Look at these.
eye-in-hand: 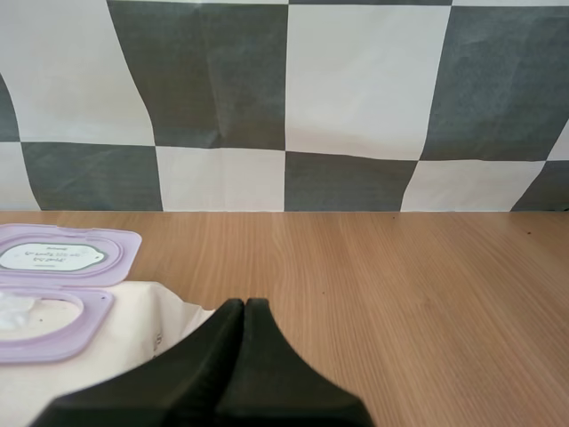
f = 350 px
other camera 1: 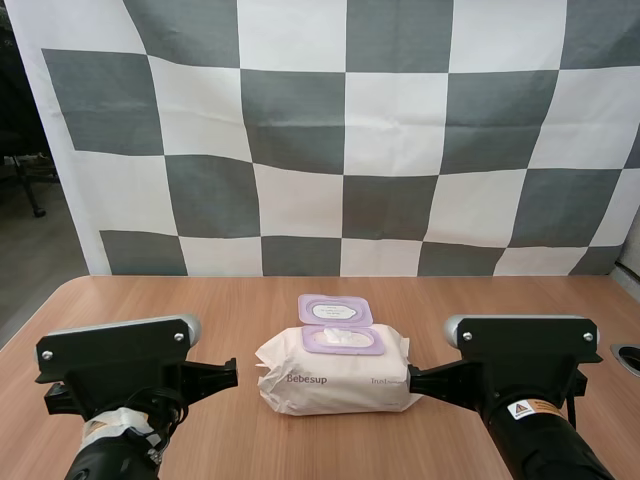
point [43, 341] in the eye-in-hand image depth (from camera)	7.4 in
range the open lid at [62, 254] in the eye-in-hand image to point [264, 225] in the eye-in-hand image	8.9 in
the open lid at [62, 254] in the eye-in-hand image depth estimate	10.0 in
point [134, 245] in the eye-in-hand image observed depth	10.7 in
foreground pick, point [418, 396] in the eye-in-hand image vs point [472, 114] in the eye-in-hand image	point [418, 396] in the eye-in-hand image
